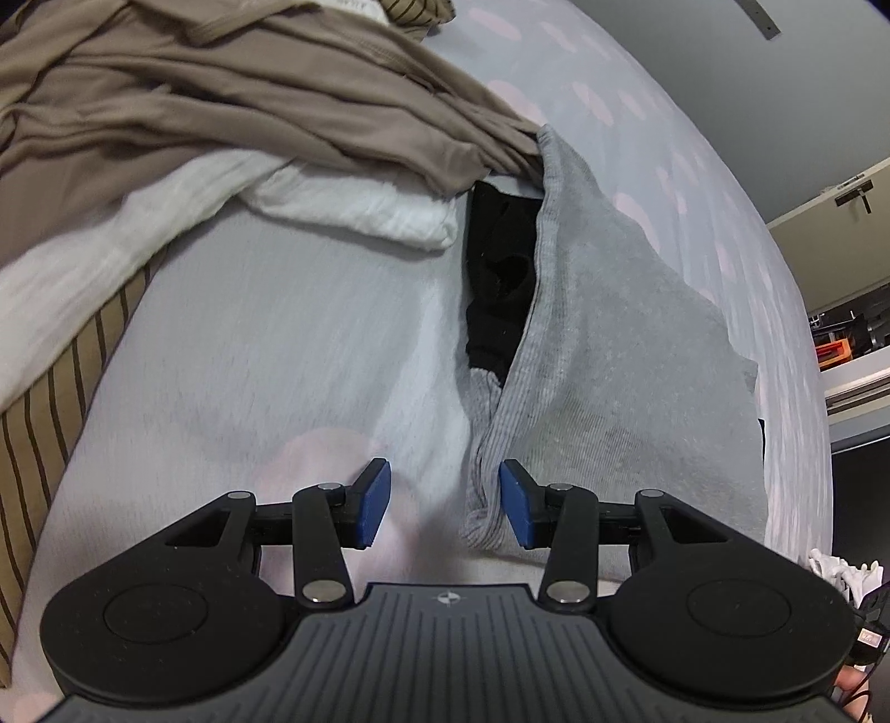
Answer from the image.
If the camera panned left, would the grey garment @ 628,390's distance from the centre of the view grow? Yes.
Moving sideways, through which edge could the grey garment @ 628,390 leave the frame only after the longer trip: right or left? Left.
